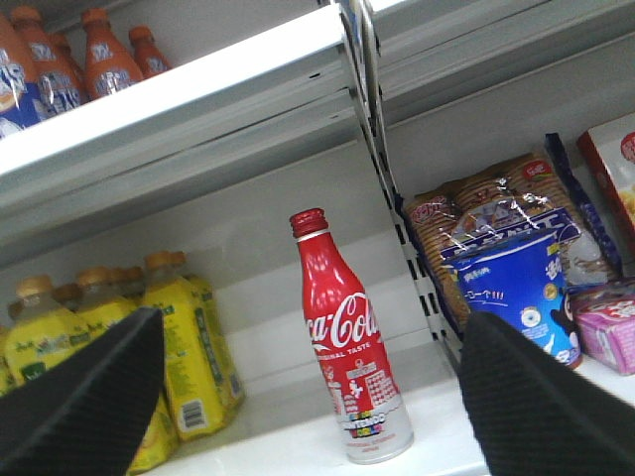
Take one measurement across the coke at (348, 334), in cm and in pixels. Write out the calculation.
Real span ≈ 5.2 cm
Opposite edges: (312, 346), (377, 325)
Span in pixels = √((377 − 312)² + (346 − 325)²) = 68 px
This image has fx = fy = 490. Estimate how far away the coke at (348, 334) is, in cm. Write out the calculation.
Distance from the camera = focal length × real span / span in pixels = 490 × 5.2 / 68 = 37.5 cm
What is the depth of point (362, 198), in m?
0.66
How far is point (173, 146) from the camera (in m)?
0.41
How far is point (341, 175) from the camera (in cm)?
66.0
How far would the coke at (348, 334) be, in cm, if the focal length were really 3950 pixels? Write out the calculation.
Distance from the camera = focal length × real span / span in pixels = 3950 × 5.2 / 68 = 302.1 cm
